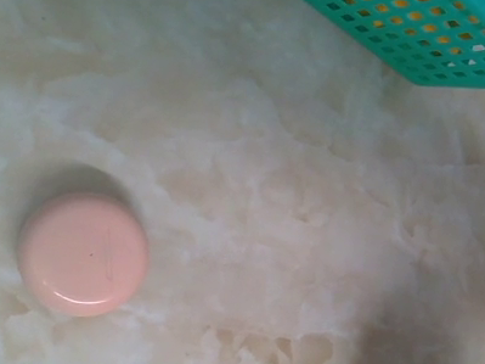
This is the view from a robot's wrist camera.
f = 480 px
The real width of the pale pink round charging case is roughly 5 cm.
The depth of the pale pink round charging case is 18 cm.
